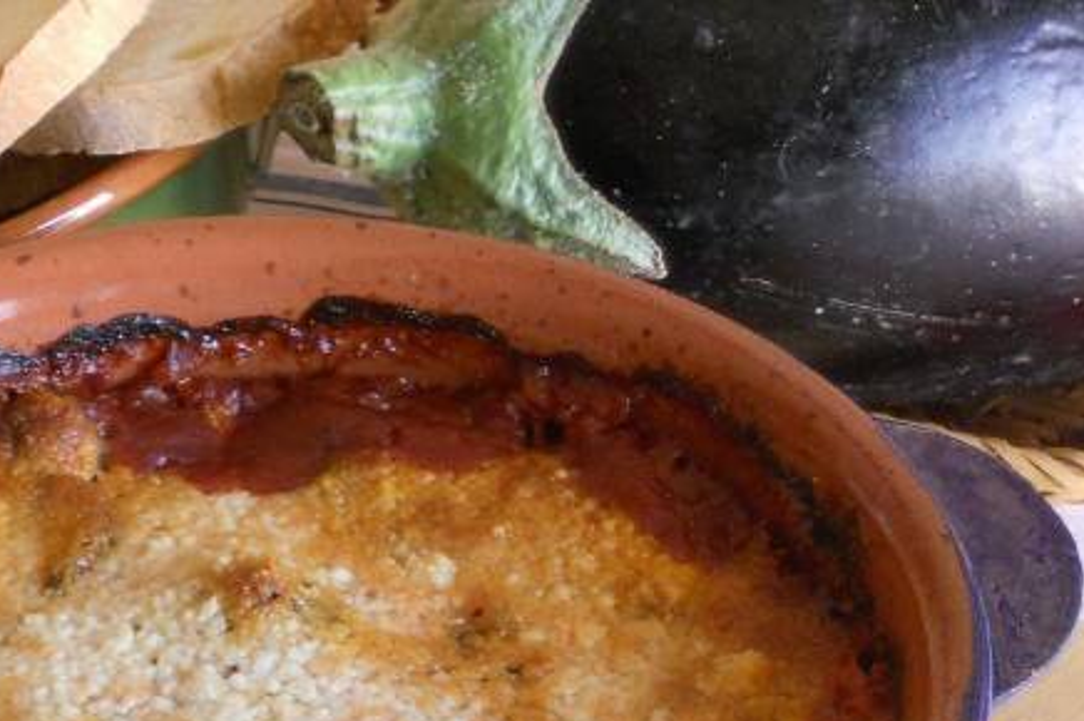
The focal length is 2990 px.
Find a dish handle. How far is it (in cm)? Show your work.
Pixel: (1003, 550)
Edges: (926, 426), (1055, 660)
Span in the image = sqrt((1055 - 926)^2 + (660 - 426)^2) = 267 px
Actual span: about 3.8 cm
Depth = focal length * actual span / span in the image = 2990 * 3.8 / 267 = 42.6 cm
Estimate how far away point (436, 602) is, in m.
0.44
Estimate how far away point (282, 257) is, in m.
0.46
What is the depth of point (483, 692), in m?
0.42
